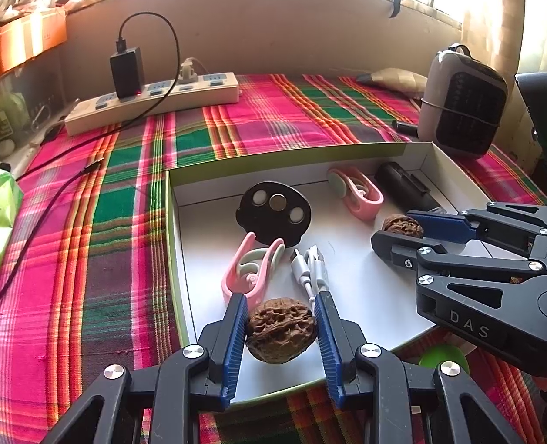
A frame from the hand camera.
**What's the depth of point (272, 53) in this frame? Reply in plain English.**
The z-distance from the camera to point (272, 53) is 0.458 m.

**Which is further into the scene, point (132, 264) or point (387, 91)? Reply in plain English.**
Comparing point (387, 91) and point (132, 264), the more distant object is point (387, 91).

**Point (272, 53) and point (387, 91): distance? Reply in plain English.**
Straight-line distance, point (272, 53) to point (387, 91): 0.237 m.

